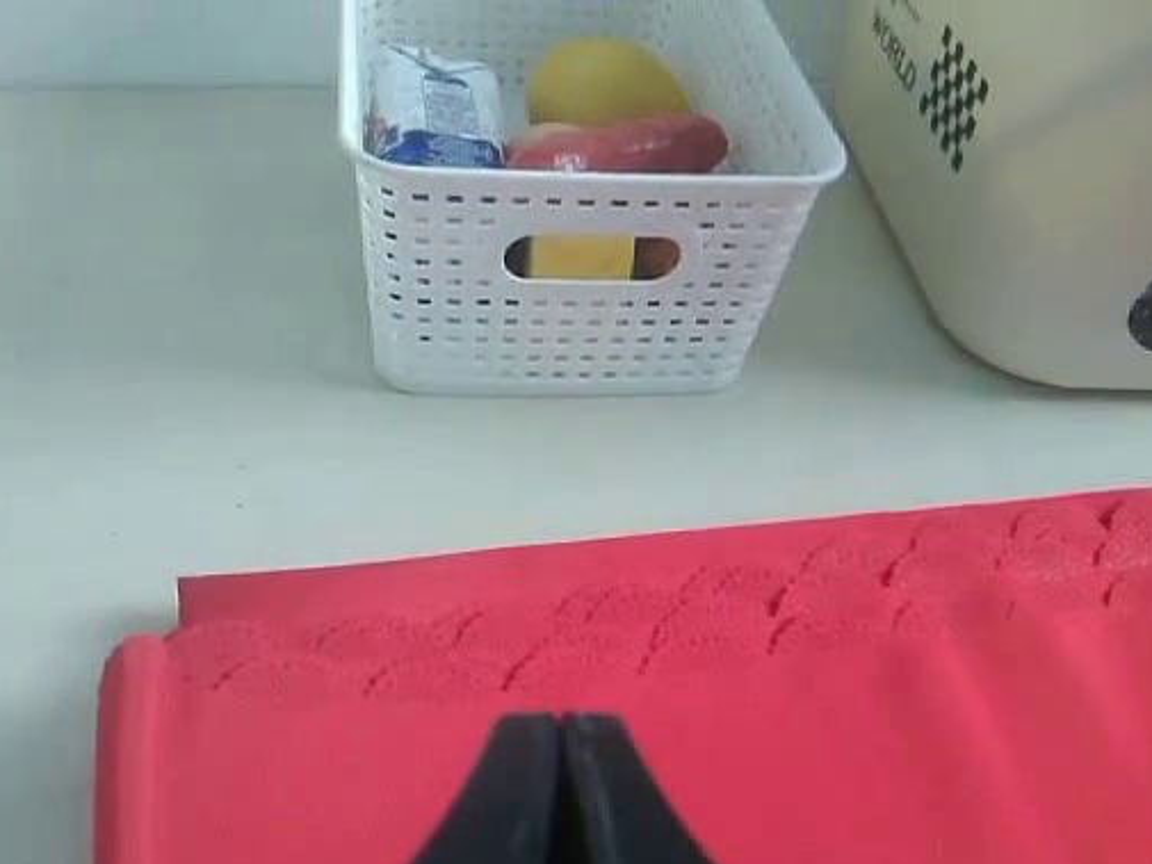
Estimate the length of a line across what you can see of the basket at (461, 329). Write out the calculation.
Physical span: about 13.0 cm
Edges: (359, 197), (815, 197)
Apparent span = 815 - 359 = 456 px
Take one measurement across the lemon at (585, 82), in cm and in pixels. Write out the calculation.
Physical span: about 5.7 cm
Edges: (530, 82), (678, 82)
Apparent span = 678 - 530 = 148 px
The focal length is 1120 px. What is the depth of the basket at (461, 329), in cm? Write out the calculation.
Distance = focal length * physical span / apparent span = 1120 * 13.0 / 456 = 31.9 cm
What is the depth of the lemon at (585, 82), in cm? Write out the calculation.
Distance = focal length * physical span / apparent span = 1120 * 5.7 / 148 = 43.1 cm
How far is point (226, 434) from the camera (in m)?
0.350
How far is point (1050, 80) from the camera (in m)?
0.347
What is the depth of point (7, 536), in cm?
31.4
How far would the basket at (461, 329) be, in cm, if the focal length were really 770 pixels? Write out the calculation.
Distance = focal length * physical span / apparent span = 770 * 13.0 / 456 = 22.0 cm
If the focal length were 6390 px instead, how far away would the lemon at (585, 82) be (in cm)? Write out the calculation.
Distance = focal length * physical span / apparent span = 6390 * 5.7 / 148 = 246.1 cm
